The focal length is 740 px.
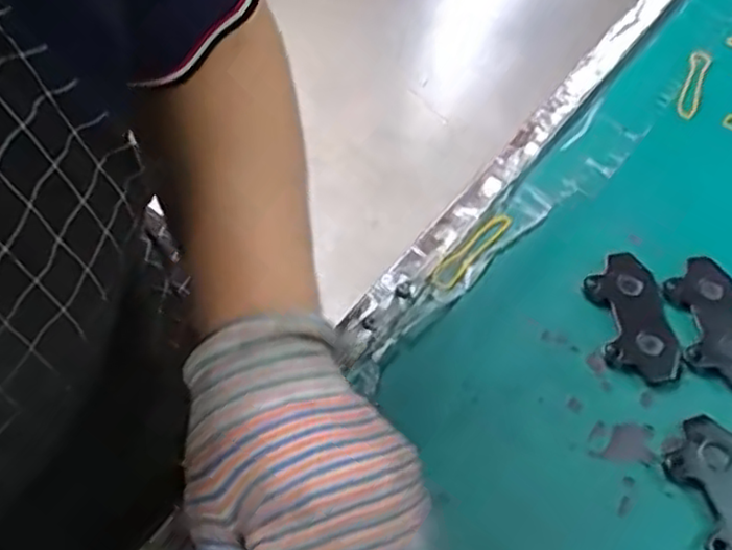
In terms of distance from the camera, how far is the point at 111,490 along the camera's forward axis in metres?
0.33

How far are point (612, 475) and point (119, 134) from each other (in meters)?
0.28

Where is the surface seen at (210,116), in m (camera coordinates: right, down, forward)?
(-0.067, -0.068, 0.318)

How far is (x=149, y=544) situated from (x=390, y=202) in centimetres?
107.2

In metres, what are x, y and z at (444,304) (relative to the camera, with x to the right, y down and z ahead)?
(0.043, 0.016, 0.401)

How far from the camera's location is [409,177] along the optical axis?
1355mm

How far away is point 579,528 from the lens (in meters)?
0.35

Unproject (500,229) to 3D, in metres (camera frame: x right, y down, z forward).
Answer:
(0.077, -0.026, 0.423)

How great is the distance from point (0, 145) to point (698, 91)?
43.5 cm

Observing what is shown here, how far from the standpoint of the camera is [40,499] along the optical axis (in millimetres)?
322

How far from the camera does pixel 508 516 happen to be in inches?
13.76

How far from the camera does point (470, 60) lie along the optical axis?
1738 mm

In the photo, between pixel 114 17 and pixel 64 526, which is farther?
pixel 64 526

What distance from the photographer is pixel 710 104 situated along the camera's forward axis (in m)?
0.48

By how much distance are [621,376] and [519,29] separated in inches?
56.71

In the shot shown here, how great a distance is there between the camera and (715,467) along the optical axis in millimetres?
359

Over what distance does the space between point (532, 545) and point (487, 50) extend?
5.026 feet

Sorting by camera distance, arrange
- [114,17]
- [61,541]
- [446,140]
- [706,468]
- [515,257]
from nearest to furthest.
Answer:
[114,17] < [61,541] < [706,468] < [515,257] < [446,140]

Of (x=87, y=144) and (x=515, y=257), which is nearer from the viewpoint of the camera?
(x=87, y=144)

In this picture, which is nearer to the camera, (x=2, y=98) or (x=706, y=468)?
(x=2, y=98)

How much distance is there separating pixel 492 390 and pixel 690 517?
10.8 centimetres

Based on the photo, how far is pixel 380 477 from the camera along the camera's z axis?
0.25m

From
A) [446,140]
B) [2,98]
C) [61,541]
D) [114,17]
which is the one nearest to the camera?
[2,98]
